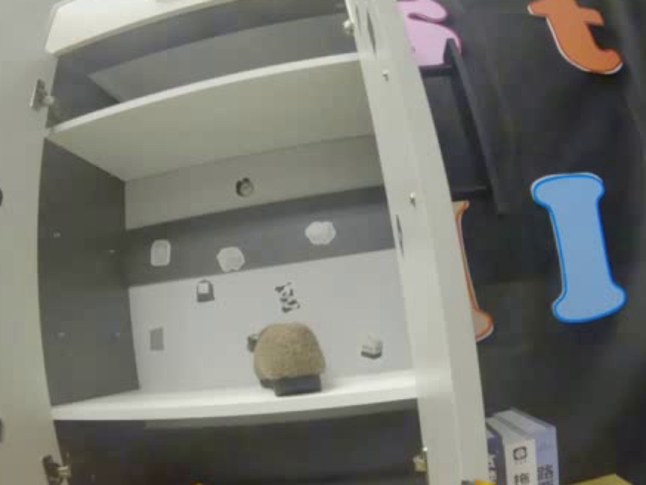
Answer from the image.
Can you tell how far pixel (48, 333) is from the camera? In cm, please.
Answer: around 57 centimetres
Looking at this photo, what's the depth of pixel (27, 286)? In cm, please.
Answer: around 53 centimetres
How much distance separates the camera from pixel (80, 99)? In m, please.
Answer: around 0.73 metres
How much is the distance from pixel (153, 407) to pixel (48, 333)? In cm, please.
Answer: around 21 centimetres
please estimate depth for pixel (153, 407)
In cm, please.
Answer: around 49 centimetres
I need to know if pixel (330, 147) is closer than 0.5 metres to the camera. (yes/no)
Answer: no
